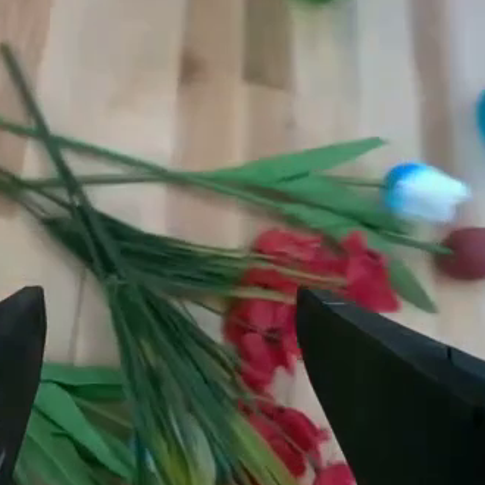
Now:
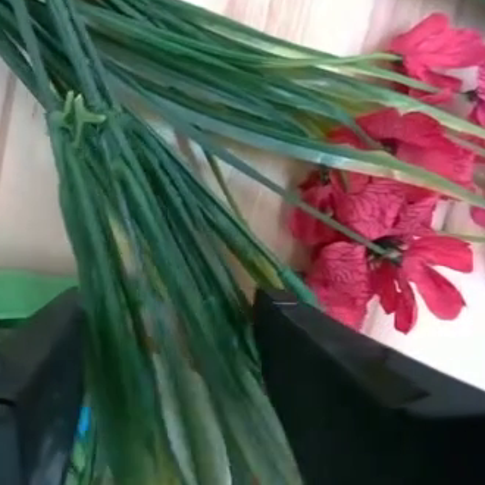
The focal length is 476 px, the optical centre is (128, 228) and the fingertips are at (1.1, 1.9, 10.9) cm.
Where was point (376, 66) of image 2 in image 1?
[249, 252]
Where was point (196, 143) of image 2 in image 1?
[169, 294]
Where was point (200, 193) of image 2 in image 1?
[174, 315]
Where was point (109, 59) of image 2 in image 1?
[127, 260]
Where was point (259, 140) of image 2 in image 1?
[197, 289]
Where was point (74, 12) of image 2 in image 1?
[113, 243]
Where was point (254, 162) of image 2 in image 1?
[199, 302]
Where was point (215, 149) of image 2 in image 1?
[182, 296]
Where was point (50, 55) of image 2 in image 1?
[102, 260]
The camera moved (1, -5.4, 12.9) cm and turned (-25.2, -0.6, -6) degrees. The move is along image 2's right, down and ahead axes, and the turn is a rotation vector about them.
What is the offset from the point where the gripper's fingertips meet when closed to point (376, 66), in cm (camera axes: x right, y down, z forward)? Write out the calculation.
Same point in image 1: (249, 252)
Lens distortion: small
Without the rotation = (249, 252) rotated by (25.2, 0.6, 6) degrees = (272, 47)
Parallax in x = 272 − 376 = -104 px
Pixels from centre = 272 − 128 = 144 px
Depth = (focal length × move right − pixels from centre × move ahead) ÷ parallax = (476 × 1 − 144 × 12.9) ÷ (-104) = (476 − 1857.6) ÷ (-104) = -1381.6 ÷ (-104) = 13.3 cm
Right of the camera = (x − centre x) × depth ÷ focal length = (376 − 128) × 13.3 ÷ 476 = 6.9 cm
Down from the camera = (y − centre y) × depth ÷ focal length = (66 − 228) × 13.3 ÷ 476 = -4.5 cm
From the fingertips = (right, down, depth) − fingertips = (6.9, -4.5, 13.3) − (1.1, 1.9, 10.9) = (5.8, -6.4, 2.4) cm
Between the fingers? no
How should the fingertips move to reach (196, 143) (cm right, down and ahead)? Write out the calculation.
Same point in image 1: (169, 294)
Lens distortion: small
Without the rotation = (169, 294) rotated by (25.2, 0.6, 6) degrees = (180, 85)
Parallax in y = 85 − 143 = -58 px
Pixels from centre = 85 − 228 = -143 px
Depth = (focal length × move down − pixels from centre × move ahead) ÷ parallax = (476 × (-5.4) − (-143) × 12.9) ÷ (-58) = (-2570.4 − (-1844.7)) ÷ (-58) = -725.7 ÷ (-58) = 12.5 cm
Right of the camera = (x − centre x) × depth ÷ focal length = (196 − 128) × 12.5 ÷ 476 = 1.8 cm
Down from the camera = (y − centre y) × depth ÷ focal length = (143 − 228) × 12.5 ÷ 476 = -2.2 cm
From the fingertips = (right, down, depth) − fingertips = (1.8, -2.2, 12.5) − (1.1, 1.9, 10.9) = (0.7, -4.1, 1.6) cm
Between the fingers? no
